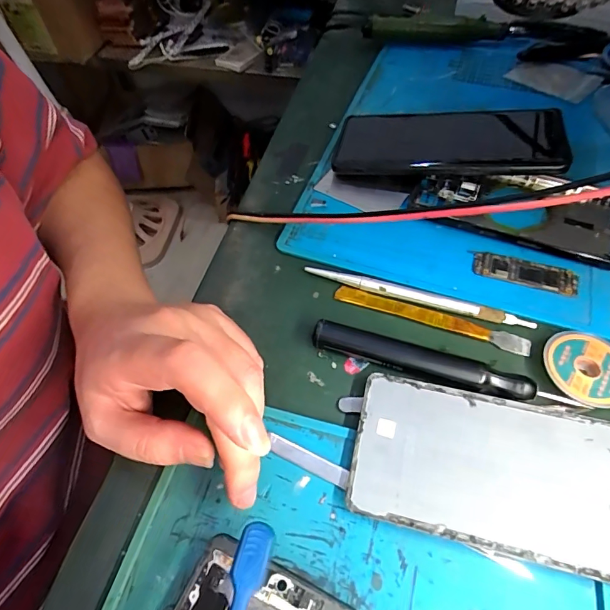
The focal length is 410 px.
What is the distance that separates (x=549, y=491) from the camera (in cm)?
19.6

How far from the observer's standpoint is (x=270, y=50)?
0.867m

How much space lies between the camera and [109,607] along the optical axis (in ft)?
0.597

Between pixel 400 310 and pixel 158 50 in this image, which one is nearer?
pixel 400 310

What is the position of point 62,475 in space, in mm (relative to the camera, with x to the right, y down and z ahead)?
(-175, 123, 295)

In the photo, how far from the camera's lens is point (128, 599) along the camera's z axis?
0.184 metres

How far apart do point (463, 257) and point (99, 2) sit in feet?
3.165

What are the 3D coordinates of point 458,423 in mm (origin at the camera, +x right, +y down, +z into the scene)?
(81, 63, 217)

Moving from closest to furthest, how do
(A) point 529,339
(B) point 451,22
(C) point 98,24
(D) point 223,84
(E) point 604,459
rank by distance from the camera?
1. (E) point 604,459
2. (A) point 529,339
3. (B) point 451,22
4. (C) point 98,24
5. (D) point 223,84

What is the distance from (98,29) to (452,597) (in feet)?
3.672

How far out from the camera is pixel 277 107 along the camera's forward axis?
1310 mm

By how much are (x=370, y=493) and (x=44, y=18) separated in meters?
1.093

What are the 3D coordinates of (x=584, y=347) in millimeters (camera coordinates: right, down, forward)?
(159, 24, 232)

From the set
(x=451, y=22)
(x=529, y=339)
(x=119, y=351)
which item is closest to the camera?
(x=119, y=351)

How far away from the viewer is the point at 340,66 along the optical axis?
424 millimetres

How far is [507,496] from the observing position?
0.640 ft

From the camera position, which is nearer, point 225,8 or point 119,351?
point 119,351

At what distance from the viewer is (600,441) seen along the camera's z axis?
20.6 centimetres

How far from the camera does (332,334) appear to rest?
0.240 m

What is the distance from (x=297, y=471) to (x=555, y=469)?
12.7 centimetres

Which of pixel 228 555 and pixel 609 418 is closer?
pixel 228 555

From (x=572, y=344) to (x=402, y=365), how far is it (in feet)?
0.322

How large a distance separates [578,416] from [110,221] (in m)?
0.340
